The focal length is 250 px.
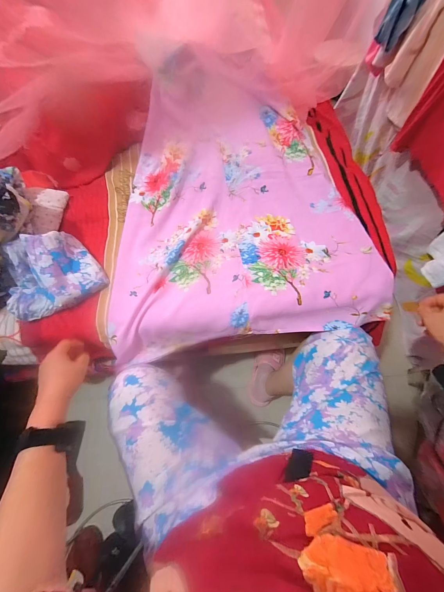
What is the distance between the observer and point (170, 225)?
1.980 ft

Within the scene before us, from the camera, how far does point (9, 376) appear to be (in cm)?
68.9

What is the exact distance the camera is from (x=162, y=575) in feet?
0.80

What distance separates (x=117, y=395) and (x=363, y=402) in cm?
44.9

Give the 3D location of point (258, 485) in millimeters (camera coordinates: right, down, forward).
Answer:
(48, 249, 325)

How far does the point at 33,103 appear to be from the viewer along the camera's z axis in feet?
1.98

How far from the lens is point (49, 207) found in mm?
594

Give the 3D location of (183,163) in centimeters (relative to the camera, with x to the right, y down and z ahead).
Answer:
(-9.3, -32.4, 60.7)

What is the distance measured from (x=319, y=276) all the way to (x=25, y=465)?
0.57 meters

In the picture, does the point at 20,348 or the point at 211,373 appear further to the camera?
the point at 211,373

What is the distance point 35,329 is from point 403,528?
0.66 meters

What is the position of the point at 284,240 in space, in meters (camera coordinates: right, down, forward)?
(0.142, -0.126, 0.563)

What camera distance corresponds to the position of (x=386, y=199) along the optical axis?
3.037 ft

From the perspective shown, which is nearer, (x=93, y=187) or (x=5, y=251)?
(x=5, y=251)

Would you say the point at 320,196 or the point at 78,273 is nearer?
the point at 78,273

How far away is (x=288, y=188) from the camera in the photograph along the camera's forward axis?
0.58 m

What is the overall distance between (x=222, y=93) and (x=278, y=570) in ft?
2.62

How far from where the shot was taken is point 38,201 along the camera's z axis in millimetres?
580

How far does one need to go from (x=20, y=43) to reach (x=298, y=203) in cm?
77.5

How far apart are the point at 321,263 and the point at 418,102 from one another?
2.235ft

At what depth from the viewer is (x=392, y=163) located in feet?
2.89

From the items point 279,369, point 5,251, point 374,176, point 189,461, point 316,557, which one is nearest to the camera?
point 316,557

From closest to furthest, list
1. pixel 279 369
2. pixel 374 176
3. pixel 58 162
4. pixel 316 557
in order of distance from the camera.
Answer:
pixel 316 557 → pixel 58 162 → pixel 279 369 → pixel 374 176
